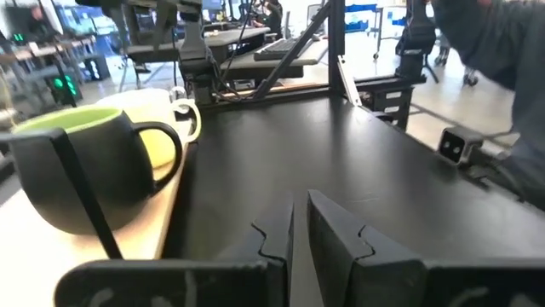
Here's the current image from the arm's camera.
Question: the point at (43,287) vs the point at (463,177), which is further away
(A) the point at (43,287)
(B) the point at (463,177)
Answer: B

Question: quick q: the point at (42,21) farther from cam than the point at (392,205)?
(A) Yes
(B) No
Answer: A

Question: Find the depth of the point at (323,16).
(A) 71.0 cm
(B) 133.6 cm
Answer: A

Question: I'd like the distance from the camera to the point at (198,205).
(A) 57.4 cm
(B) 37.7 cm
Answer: B

